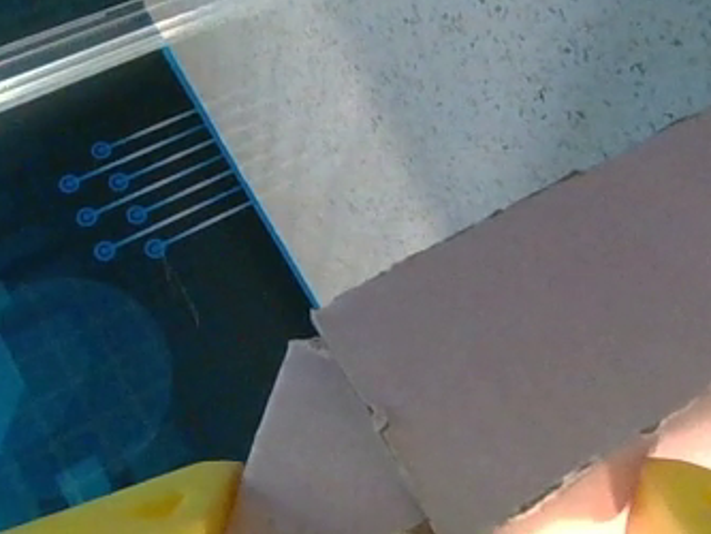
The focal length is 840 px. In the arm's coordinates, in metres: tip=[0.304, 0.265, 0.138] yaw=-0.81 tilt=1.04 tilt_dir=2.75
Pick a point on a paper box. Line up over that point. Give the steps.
Paper box: at (451, 445)
Going straight down, the gripper lands at: (440, 507)
Error right in the image ≈ 0.000 m
Error up in the image ≈ 0.013 m
Image right, in the arm's axes = (cos(yaw), sin(yaw)) = (cos(-0.81), sin(-0.81)) = (0.689, -0.724)
Image up, in the arm's axes = (-sin(yaw), cos(yaw)) = (0.724, 0.689)
Move = error right × image right + error up × image up = 0.000 × (0.689, -0.724) + 0.013 × (0.724, 0.689) = (0.009, 0.009) m
Target = tip + move = (0.304, 0.265) + (0.009, 0.009) = (0.313, 0.274) m
Distance to move = √(0.009² + 0.009²) = 0.013 m
Lined up already (within 0.02 m)? 0.013 < 0.02, so yes
